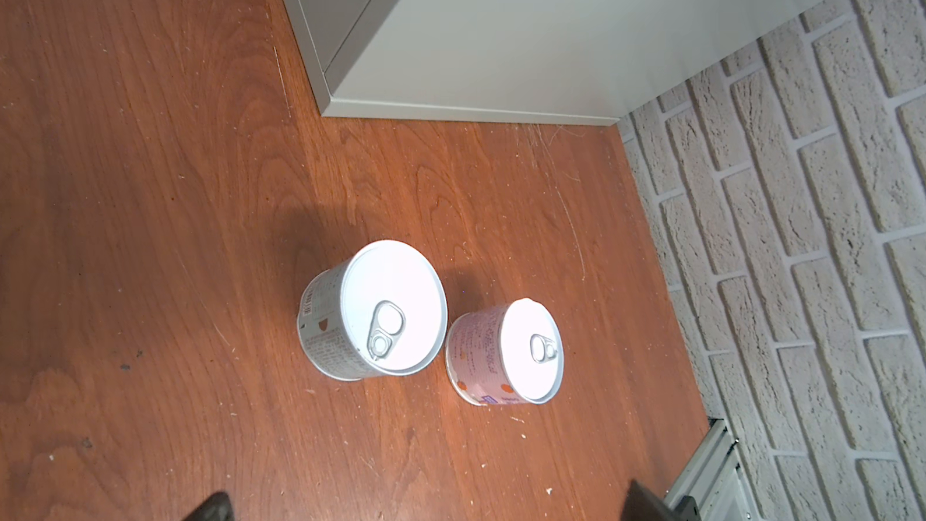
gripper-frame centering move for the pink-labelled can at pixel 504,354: 56 mm to the right; 81 mm down.
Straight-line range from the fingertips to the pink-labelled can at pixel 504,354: 194 mm.
